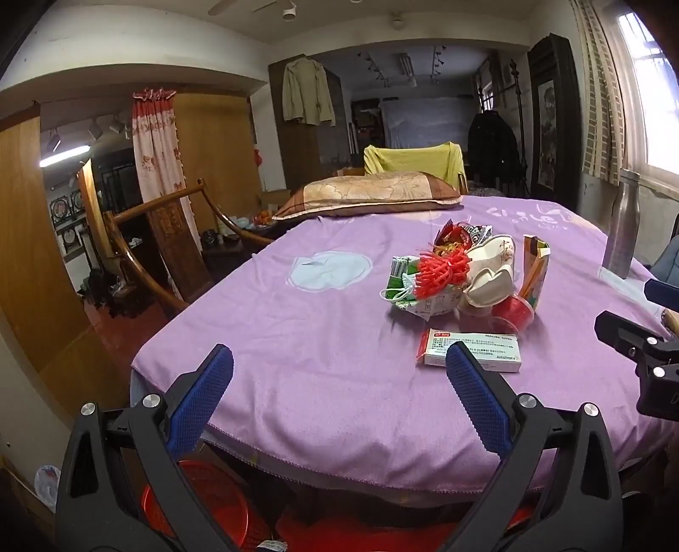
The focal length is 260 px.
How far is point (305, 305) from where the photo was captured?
38.0 centimetres

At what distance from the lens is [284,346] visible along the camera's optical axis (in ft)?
0.98

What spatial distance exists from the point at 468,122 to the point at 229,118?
169.22 inches

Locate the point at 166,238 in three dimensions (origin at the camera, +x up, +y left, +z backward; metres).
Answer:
(0.139, 0.706, -0.887)

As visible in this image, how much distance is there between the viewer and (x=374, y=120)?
4786 millimetres

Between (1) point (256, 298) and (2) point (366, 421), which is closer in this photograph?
(2) point (366, 421)

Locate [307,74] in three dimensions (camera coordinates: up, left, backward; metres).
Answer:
(1.888, 0.324, -1.968)

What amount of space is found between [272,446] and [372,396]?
0.334 ft

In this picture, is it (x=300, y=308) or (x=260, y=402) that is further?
(x=300, y=308)

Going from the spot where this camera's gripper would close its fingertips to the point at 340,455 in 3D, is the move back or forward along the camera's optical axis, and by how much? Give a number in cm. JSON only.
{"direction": "forward", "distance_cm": 4.0}

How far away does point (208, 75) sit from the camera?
4.752 ft

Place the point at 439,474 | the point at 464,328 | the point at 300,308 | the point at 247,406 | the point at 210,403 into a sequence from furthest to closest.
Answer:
the point at 300,308 → the point at 464,328 → the point at 247,406 → the point at 439,474 → the point at 210,403

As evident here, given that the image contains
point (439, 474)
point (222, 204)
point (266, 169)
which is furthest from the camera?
point (266, 169)

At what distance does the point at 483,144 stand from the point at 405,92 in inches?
124.50

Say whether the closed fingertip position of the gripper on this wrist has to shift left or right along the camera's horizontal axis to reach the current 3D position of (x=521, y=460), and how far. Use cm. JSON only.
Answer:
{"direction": "right", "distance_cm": 4.4}

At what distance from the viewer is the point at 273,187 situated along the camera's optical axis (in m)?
2.68

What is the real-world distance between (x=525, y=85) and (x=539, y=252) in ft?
8.67

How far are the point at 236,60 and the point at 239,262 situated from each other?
1.83 metres

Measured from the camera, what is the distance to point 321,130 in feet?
7.89

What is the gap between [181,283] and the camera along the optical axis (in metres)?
0.95

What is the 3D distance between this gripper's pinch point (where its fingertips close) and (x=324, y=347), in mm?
173

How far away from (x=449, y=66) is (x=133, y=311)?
5.79 meters

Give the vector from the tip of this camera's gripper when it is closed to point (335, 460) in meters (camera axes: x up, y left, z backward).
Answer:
(-0.114, 0.004, -0.038)

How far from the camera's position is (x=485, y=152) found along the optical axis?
209.3 centimetres

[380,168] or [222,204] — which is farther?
[222,204]

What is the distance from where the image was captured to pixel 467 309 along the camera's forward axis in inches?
12.22

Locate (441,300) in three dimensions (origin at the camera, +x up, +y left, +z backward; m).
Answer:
(-0.032, -0.115, -0.284)
